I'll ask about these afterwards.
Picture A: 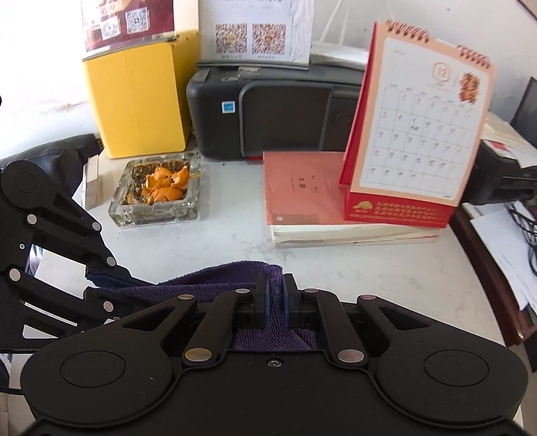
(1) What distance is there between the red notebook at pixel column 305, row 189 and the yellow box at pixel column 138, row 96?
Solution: 342 mm
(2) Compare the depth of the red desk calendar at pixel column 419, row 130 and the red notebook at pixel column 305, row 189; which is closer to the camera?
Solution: the red desk calendar
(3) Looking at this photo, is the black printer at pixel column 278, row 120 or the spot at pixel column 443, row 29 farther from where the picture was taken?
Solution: the spot at pixel column 443, row 29
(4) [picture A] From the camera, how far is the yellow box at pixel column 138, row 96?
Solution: 391 mm
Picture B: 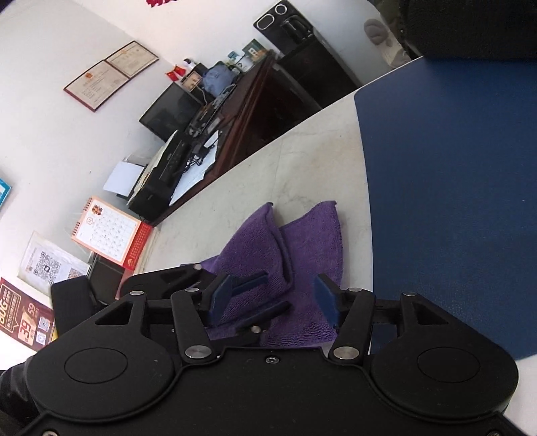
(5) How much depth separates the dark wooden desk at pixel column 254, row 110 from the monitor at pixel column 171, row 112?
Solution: 389 mm
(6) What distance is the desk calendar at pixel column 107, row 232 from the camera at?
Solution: 686 mm
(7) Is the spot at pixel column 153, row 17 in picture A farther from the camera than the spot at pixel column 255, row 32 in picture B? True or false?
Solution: false
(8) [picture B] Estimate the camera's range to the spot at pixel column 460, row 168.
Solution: 168 mm
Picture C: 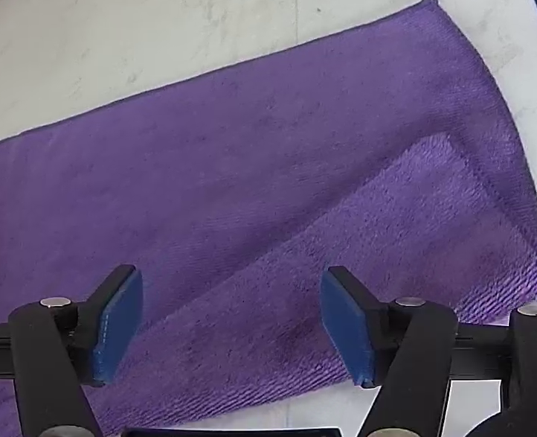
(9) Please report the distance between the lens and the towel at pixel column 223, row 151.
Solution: 338 mm
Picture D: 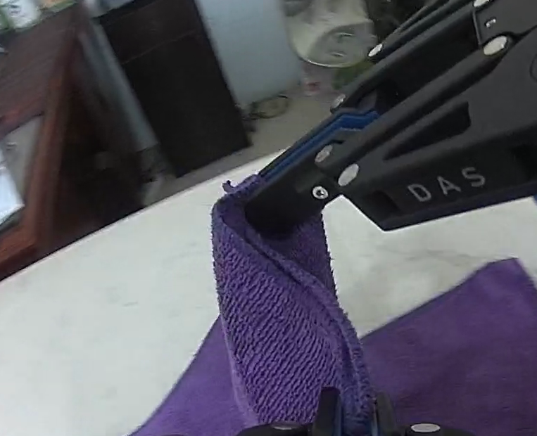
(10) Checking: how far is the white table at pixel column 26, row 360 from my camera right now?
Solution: 429 mm
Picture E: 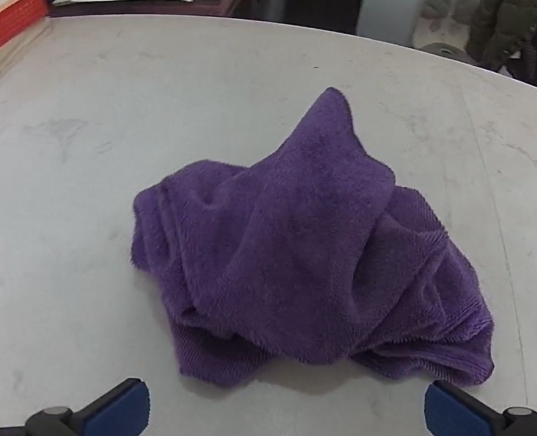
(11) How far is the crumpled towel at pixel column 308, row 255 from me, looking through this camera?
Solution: 244 mm
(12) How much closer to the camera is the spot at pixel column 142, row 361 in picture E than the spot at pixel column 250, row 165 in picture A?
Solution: 213 mm
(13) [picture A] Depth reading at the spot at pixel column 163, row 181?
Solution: 377 mm
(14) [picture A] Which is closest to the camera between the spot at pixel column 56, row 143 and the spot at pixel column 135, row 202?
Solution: the spot at pixel column 135, row 202
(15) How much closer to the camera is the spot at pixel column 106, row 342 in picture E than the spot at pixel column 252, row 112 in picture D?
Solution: 1778 mm
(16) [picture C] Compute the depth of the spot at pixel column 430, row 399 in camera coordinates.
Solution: 70 mm
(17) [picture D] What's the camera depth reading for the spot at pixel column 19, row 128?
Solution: 851 mm
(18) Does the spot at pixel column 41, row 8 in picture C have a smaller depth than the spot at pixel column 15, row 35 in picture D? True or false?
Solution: true
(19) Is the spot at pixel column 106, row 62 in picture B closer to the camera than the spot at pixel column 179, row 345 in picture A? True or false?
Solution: false
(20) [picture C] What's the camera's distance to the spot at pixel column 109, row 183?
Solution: 371 mm
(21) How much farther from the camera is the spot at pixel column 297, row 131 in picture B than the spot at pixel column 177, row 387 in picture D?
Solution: 64 mm
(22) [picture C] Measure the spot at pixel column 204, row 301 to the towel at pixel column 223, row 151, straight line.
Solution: 96 mm
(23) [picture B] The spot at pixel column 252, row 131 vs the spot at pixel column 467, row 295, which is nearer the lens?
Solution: the spot at pixel column 467, row 295
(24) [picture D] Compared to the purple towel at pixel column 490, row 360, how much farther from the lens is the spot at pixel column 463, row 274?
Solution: 60 mm
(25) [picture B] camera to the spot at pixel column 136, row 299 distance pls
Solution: 78 mm
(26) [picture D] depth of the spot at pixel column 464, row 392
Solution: 283 mm
